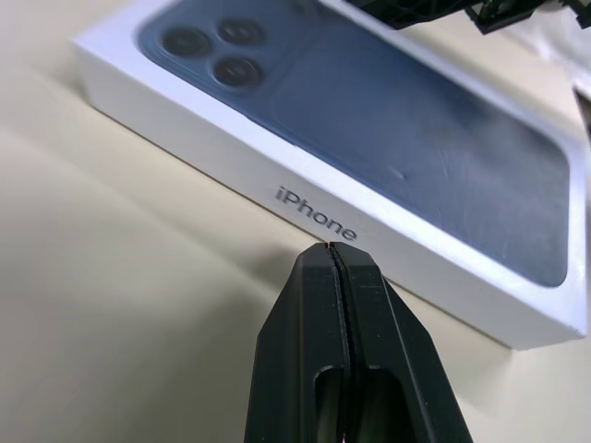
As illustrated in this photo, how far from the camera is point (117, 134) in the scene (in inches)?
4.37

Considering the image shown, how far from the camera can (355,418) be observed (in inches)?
2.40

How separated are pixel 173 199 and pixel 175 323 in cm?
3.7

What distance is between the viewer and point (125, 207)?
10.0 centimetres

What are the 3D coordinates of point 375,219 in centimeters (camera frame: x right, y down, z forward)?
(2.1, -0.1, 9.6)

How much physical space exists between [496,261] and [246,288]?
70 millimetres

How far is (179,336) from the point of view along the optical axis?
87mm

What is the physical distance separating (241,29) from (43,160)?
0.072m

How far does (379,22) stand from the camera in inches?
5.90

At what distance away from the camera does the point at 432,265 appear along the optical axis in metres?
0.100

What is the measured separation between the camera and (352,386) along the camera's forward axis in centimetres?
5.9

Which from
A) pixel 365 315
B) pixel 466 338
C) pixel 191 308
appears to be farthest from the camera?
pixel 466 338

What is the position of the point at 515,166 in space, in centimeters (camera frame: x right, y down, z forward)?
(8.0, -2.1, 13.0)

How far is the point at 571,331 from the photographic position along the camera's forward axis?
98 millimetres

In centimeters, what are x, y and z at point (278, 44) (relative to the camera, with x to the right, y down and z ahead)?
(-0.6, -5.9, 11.8)

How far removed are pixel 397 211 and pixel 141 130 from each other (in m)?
0.080

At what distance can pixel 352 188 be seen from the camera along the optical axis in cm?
9.8

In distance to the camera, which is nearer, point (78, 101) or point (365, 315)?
point (365, 315)

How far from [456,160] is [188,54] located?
9.1 cm

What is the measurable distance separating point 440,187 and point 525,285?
0.119 ft

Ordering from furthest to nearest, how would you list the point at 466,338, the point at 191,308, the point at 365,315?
the point at 466,338 → the point at 191,308 → the point at 365,315
